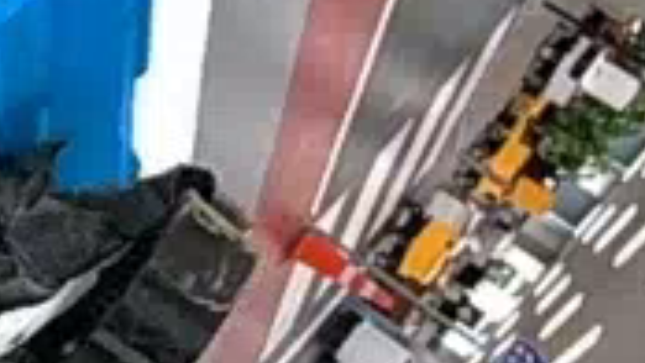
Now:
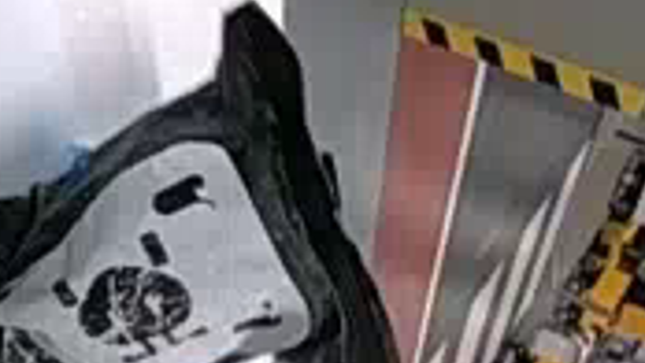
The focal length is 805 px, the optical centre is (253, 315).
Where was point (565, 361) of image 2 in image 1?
[456, 224]
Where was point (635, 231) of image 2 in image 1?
[543, 106]
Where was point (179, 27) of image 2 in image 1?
out of view
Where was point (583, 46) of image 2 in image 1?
out of view
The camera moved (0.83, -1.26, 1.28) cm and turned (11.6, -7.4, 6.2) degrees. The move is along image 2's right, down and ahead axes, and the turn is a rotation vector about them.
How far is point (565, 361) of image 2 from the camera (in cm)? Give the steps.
Match in image 1: (456, 224)
Lens distortion: small
Corrected for the turn = (456, 224) rotated by (-11.6, 7.4, -6.2) degrees = (567, 359)
Parallax in x = 567 - 565 = 2 px, too small to triangulate
Depth by eye ≈ 811.8 cm
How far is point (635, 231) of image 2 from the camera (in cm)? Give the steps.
Match in image 1: (543, 106)
Lens distortion: small
Corrected for the turn = (543, 106) rotated by (-11.6, 7.4, -6.2) degrees = (637, 231)
Parallax in x = 637 - 635 = 2 px, too small to triangulate
Depth by eye ≈ 935.8 cm
